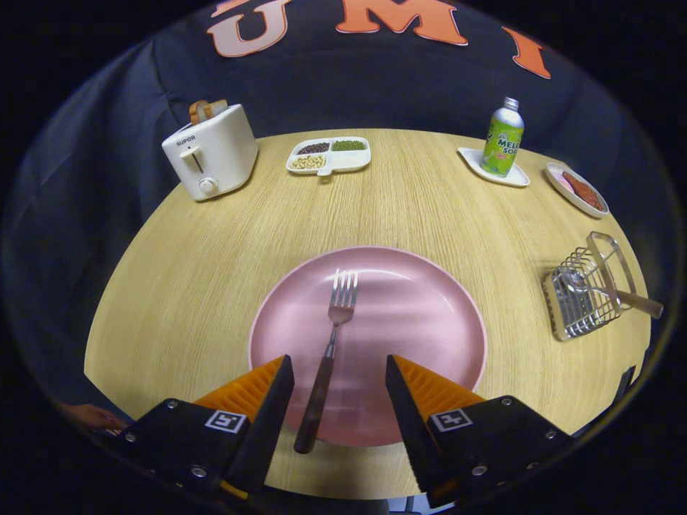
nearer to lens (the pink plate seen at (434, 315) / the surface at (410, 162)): The pink plate seen at (434, 315)
